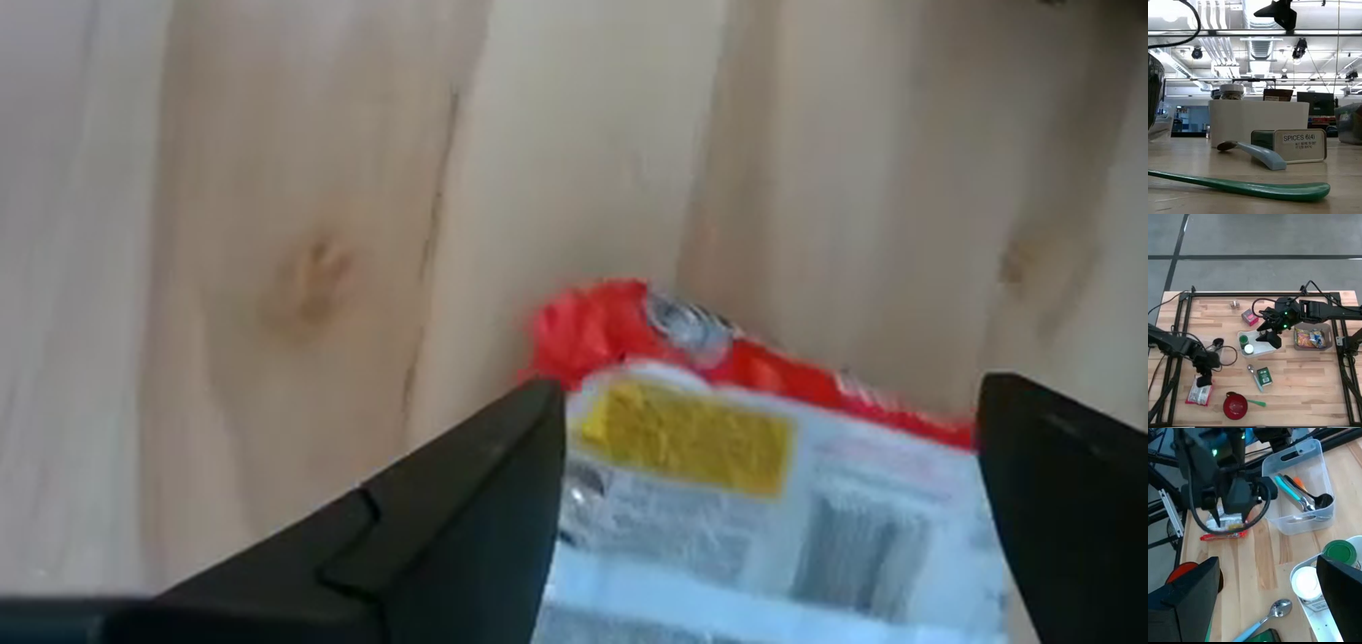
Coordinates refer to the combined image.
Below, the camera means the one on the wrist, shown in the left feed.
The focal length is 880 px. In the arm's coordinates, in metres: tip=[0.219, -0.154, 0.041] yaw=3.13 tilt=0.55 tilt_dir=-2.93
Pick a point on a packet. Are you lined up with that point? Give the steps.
Packet: pixel (755, 548)
Spot straight below the gripper: (663, 344)
Offset right in the picture ≈ 0.011 m
Offset up in the picture ≈ -0.034 m
Picture right, in the arm's axes = (cos(yaw), sin(yaw)) = (cos(3.13), sin(3.13)) = (-1.000, 0.012)
Picture up, in the arm's axes = (-sin(yaw), cos(yaw)) = (-0.012, -1.000)
Move = offset right × picture right + offset up × picture up = 0.011 × (-1.000, 0.012) + (-0.034) × (-0.012, -1.000) = (-0.011, 0.034) m
Target = tip + move = (0.219, -0.154) + (-0.011, 0.034) = (0.208, -0.120) m
Distance to move = √((-0.011)² + 0.034²) = 0.036 m
Lined up (within 0.02 m)? 0.036 ≥ 0.02, so no
